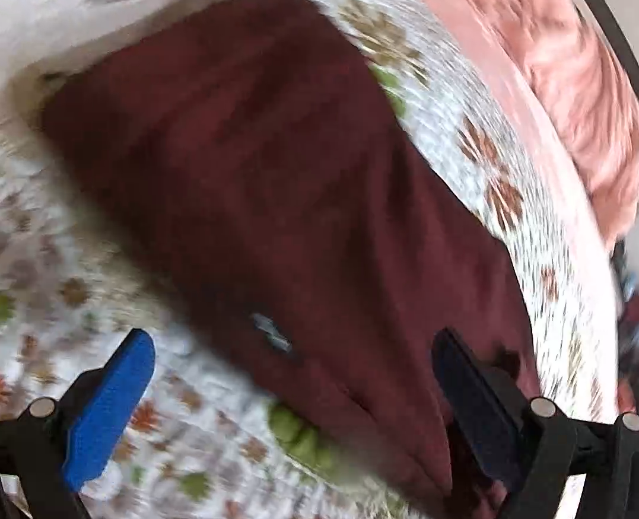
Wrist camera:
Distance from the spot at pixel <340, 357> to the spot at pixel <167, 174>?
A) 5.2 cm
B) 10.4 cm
B
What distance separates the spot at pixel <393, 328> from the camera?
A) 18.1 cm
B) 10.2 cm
A
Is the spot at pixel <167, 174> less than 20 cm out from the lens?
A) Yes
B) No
A
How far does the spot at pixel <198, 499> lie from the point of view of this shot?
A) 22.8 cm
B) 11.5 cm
B
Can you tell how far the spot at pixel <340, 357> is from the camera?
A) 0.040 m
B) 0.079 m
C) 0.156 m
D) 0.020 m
C
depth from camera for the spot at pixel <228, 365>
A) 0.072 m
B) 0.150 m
B
